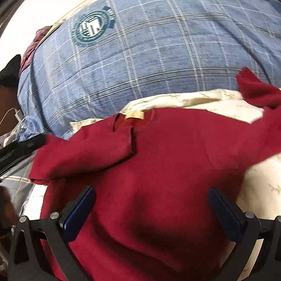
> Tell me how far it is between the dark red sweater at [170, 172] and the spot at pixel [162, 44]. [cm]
approximately 28.6 cm
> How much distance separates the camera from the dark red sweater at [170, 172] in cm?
approximately 16.4 cm
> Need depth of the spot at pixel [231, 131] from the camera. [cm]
approximately 16.6 cm
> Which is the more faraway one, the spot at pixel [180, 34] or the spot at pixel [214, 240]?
the spot at pixel [180, 34]
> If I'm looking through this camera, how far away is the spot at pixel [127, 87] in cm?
approximately 32.2 cm
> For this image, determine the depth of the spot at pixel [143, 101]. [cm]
approximately 31.2 cm
